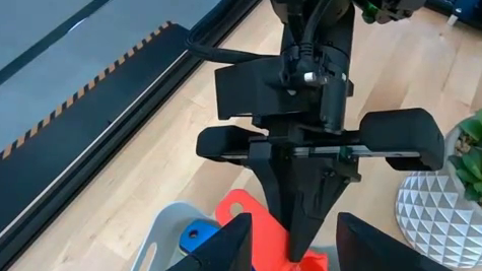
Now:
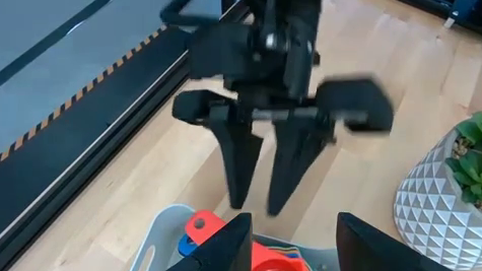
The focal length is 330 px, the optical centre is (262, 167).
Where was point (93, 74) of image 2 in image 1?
[95, 72]
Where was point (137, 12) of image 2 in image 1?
[138, 10]
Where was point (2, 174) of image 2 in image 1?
[4, 171]
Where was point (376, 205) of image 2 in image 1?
[378, 204]
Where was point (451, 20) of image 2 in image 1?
[454, 18]
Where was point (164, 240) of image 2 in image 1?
[166, 237]
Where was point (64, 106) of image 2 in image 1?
[66, 104]
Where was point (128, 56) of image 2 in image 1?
[129, 54]
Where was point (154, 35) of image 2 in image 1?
[156, 32]
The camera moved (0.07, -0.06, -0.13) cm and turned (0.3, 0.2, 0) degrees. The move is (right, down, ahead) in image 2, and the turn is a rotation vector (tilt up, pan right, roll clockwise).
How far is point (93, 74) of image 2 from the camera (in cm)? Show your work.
Match in image 1: (95, 72)
Lens distortion: small
Without the rotation = (95, 72) rotated by (-0.3, -0.2, 0) degrees = (94, 74)
Parallax in x = 94 - 93 = 1 px, too small to triangulate
Depth ~ 157.2 cm
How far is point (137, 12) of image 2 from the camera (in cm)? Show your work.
Match in image 1: (138, 10)
Lens distortion: small
Without the rotation = (138, 10) rotated by (-0.3, -0.2, 0) degrees = (137, 12)
Parallax in x = 137 - 137 = 0 px, too small to triangulate
Depth ~ 181.6 cm
